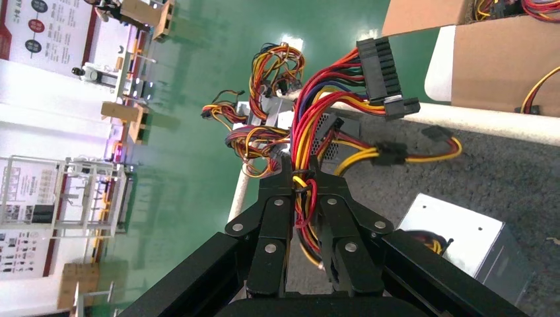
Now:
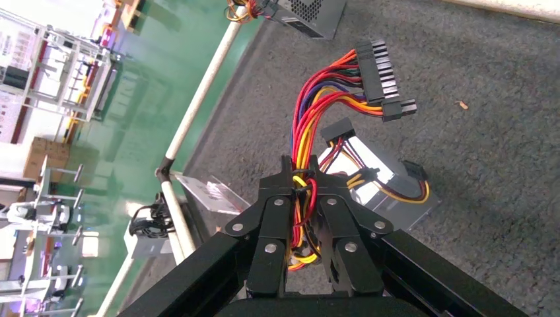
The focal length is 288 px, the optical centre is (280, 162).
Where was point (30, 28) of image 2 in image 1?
[51, 165]
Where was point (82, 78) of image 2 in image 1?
[102, 196]
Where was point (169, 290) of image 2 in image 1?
on the gripper
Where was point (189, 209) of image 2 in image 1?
out of view
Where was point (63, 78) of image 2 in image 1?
[85, 202]
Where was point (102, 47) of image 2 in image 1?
[115, 164]
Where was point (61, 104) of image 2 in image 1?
[86, 226]
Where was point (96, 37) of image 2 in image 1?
[109, 155]
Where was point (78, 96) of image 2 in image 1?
[100, 214]
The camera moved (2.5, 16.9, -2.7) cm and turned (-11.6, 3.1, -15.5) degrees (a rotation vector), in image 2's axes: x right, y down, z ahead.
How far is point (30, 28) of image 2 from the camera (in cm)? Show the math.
In image 1: (51, 165)
Lens distortion: small
Without the rotation = (51, 165) rotated by (11.6, -3.1, 15.5) degrees = (31, 35)
Disparity in y = 35 − 28 = 7 px, too small to triangulate
Depth ≈ 589.7 cm
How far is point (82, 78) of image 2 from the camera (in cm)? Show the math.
In image 1: (102, 196)
Lens distortion: small
Without the rotation = (102, 196) rotated by (11.6, -3.1, 15.5) degrees = (82, 85)
Disparity in y = 85 − 78 = 7 px, too small to triangulate
Depth ≈ 663.7 cm
